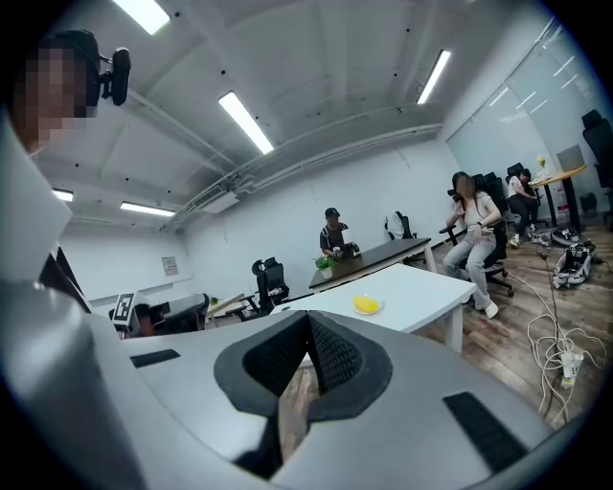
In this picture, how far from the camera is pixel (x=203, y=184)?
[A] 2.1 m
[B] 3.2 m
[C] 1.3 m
B
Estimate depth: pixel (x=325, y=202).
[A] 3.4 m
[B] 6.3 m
A
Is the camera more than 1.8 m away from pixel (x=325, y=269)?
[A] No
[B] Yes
A
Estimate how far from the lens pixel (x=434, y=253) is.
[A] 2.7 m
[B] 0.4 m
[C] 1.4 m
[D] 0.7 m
A
